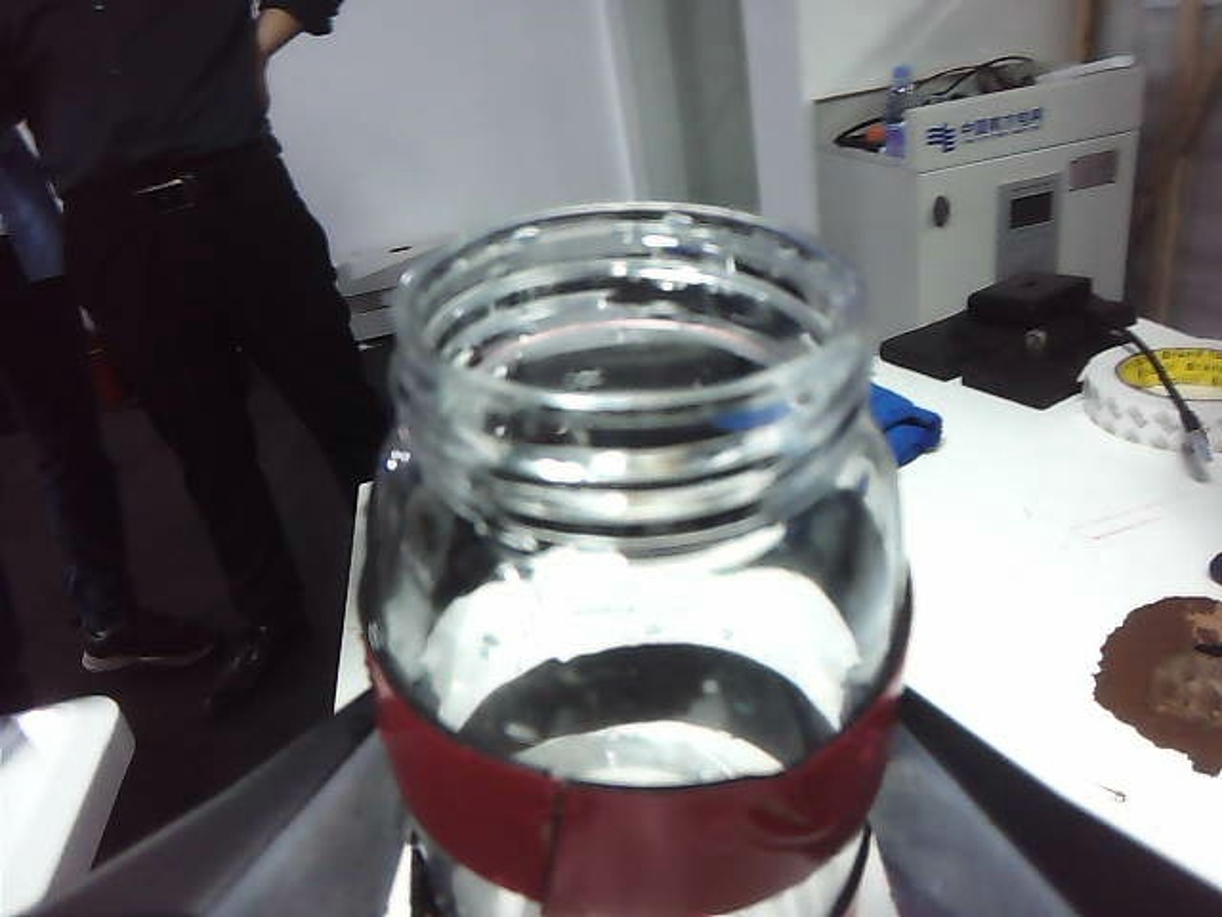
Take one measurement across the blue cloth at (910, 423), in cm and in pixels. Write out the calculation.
True size: about 4.2 cm
Edges: (894, 392), (925, 451)
Apparent size = sqrt((925 - 894)^2 + (451 - 392)^2) = 67 px
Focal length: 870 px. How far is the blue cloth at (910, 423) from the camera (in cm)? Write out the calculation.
Distance = focal length * true size / apparent size = 870 * 4.2 / 67 = 54.5 cm
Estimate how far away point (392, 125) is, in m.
3.19
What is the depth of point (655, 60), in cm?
337.1
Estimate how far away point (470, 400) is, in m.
0.07
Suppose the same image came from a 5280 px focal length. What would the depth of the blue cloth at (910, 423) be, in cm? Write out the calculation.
Distance = focal length * true size / apparent size = 5280 * 4.2 / 67 = 331.0 cm
